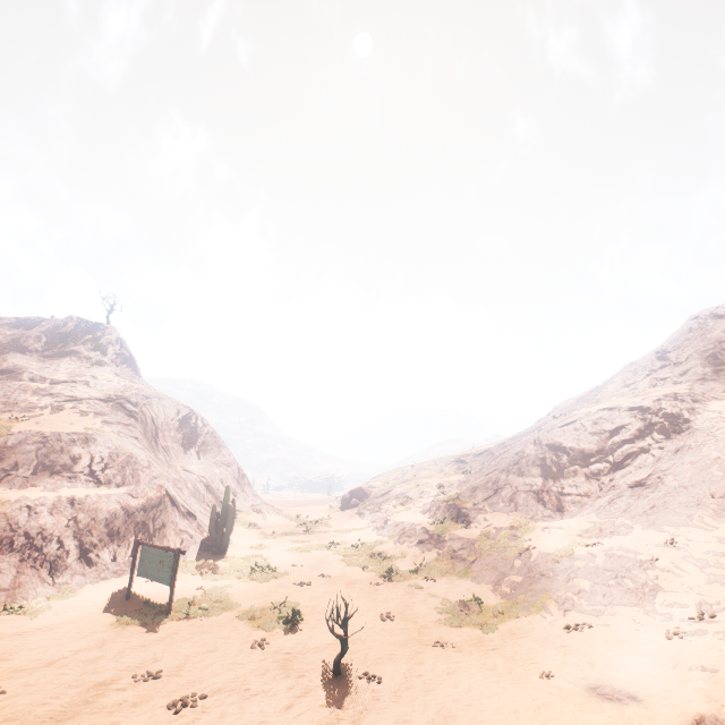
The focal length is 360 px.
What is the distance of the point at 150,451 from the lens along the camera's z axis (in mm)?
28016

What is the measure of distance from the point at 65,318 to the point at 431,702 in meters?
49.3

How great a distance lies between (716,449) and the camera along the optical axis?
17203mm

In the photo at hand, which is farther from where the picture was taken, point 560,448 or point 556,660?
point 560,448

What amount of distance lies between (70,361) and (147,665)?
35197mm

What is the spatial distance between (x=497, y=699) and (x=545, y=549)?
9.88 m

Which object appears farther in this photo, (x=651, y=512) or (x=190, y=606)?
(x=651, y=512)

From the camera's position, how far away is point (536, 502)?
24.4 metres

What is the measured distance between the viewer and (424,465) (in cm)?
5159

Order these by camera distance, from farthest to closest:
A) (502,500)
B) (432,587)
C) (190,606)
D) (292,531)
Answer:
(292,531)
(502,500)
(432,587)
(190,606)

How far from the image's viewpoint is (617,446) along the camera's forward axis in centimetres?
2258

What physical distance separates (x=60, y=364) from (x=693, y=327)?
5993cm

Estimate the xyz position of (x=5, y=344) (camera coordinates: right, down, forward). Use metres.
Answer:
(-33.98, -1.67, 34.47)

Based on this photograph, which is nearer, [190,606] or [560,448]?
[190,606]

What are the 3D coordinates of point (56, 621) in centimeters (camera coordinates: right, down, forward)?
(-1059, 895, 1253)

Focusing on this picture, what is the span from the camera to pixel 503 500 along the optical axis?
25.6 meters

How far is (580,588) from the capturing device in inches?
527

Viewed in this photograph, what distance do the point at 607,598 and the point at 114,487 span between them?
23727 millimetres

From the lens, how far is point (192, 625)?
12477mm

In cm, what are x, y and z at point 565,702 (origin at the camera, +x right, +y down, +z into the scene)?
(446, 746, 795)

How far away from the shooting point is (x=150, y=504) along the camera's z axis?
2066 centimetres

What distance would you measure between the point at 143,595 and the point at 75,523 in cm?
504

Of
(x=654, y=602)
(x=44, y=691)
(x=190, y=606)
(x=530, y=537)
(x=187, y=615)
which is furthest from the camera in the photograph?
(x=530, y=537)
